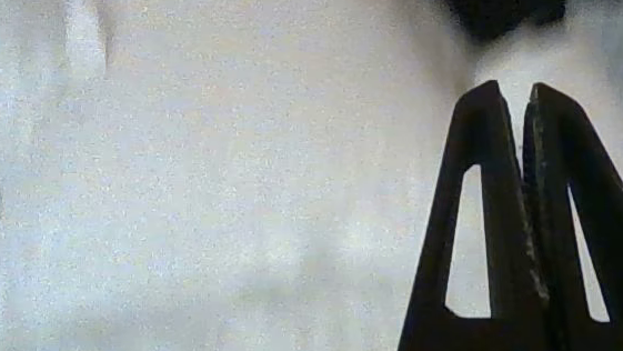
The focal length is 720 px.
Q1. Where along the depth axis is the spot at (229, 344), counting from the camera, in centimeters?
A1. ~60.6 centimeters.

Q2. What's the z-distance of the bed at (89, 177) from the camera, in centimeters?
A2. ~60.1 centimeters.

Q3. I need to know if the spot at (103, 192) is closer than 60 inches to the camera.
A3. Yep.

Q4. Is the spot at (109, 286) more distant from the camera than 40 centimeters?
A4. Yep.

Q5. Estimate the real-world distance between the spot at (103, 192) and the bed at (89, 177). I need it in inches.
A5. ~0.7 inches.

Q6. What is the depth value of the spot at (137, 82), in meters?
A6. ~0.610 meters.

